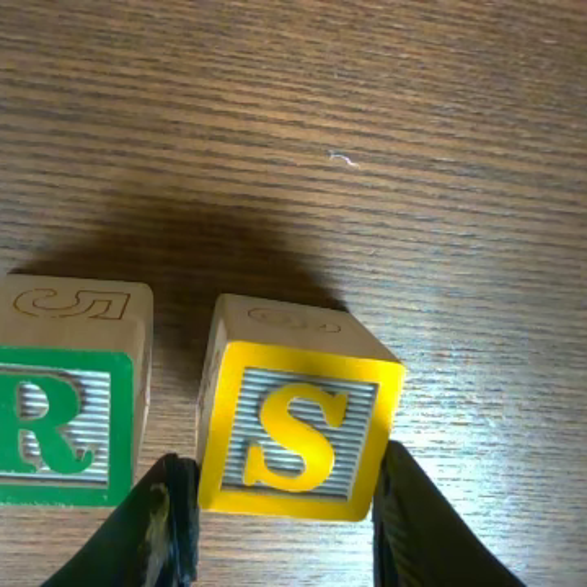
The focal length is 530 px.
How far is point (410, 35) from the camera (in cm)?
10.0
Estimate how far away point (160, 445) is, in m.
0.124
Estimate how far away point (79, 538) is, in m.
0.131
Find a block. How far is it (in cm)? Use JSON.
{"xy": [41, 359], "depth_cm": 8.1}
